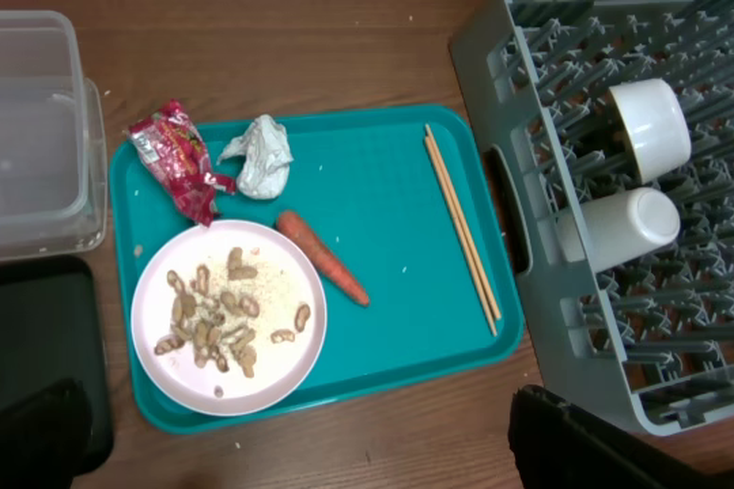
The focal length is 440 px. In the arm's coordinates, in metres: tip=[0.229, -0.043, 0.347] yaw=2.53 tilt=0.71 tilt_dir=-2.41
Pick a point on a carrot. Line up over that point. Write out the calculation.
Carrot: pixel (292, 226)
Where the gripper would land: (232, 362)
Gap right in the picture ≈ 0.054 m
Gap up in the picture ≈ 0.134 m
Picture right, in the arm's axes = (cos(yaw), sin(yaw)) = (cos(2.53), sin(2.53)) = (-0.819, 0.574)
Picture up, in the arm's axes = (-sin(yaw), cos(yaw)) = (-0.574, -0.819)
Move = gap right · picture right + gap up · picture up = 0.054 · (-0.819, 0.574) + 0.134 · (-0.574, -0.819) = (-0.121, -0.079) m
Goal = tip + move = (0.229, -0.043) + (-0.121, -0.079) = (0.108, -0.122) m
Distance to move = √((-0.121)² + (-0.079)²) = 0.145 m
Lined up before the move (within 0.02 m)? 0.145 ≥ 0.02, so no
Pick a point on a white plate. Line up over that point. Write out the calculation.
White plate: pixel (189, 382)
Where the gripper would land: (232, 362)
Gap right in the picture ≈ -0.040 m
Gap up in the picture ≈ -0.018 m
Picture right, in the arm's axes = (cos(yaw), sin(yaw)) = (cos(2.53), sin(2.53)) = (-0.819, 0.574)
Picture up, in the arm's axes = (-sin(yaw), cos(yaw)) = (-0.574, -0.819)
Move = gap right · picture right + gap up · picture up = -0.040 · (-0.819, 0.574) + (-0.018) · (-0.574, -0.819) = (0.043, -0.008) m
Goal = tip + move = (0.229, -0.043) + (0.043, -0.008) = (0.272, -0.051) m
Distance to move = √(0.043² + (-0.008)²) = 0.044 m
Lined up before the move (within 0.02 m)? 0.044 ≥ 0.02, so no
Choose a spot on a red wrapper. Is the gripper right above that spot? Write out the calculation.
Red wrapper: pixel (166, 140)
Where the gripper would land: (232, 362)
Gap right in the picture ≈ -0.076 m
Gap up in the picture ≈ 0.214 m
Picture right, in the arm's axes = (cos(yaw), sin(yaw)) = (cos(2.53), sin(2.53)) = (-0.819, 0.574)
Picture up, in the arm's axes = (-sin(yaw), cos(yaw)) = (-0.574, -0.819)
Move = gap right · picture right + gap up · picture up = -0.076 · (-0.819, 0.574) + 0.214 · (-0.574, -0.819) = (-0.061, -0.219) m
Goal = tip + move = (0.229, -0.043) + (-0.061, -0.219) = (0.168, -0.262) m
Distance to move = √((-0.061)² + (-0.219)²) = 0.227 m
Lined up (within 0.02 m)? 0.227 ≥ 0.02, so no
